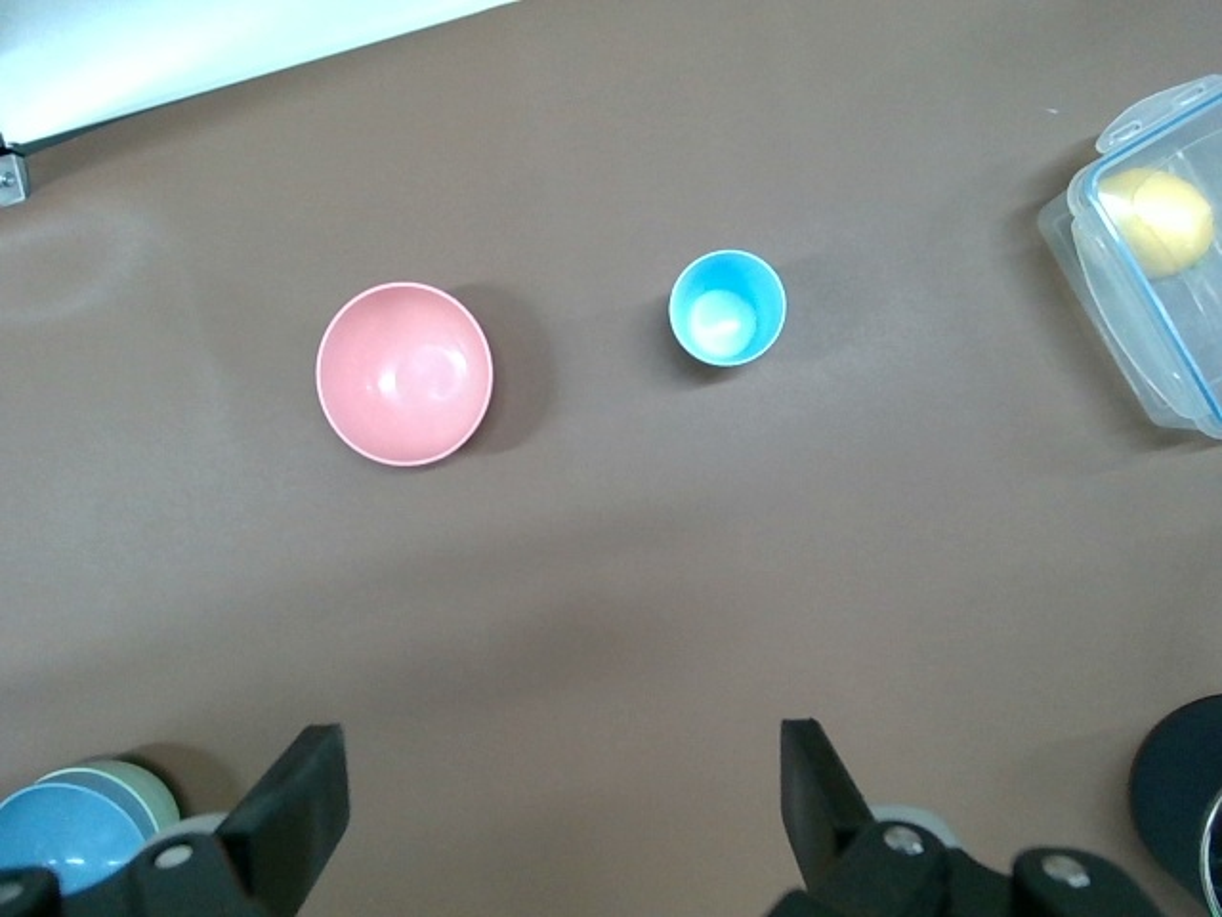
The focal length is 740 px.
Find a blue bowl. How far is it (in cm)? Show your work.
Pixel: (728, 297)
Opposite edges: (671, 308), (785, 308)
Span in the image = 785 − 671 = 114 px
Real span ≈ 8.2 cm
Distance from the camera = focal length × real span / span in the image = 740 × 8.2 / 114 = 53.2 cm
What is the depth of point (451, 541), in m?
0.604
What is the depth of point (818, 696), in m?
0.579
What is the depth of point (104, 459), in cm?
63.4
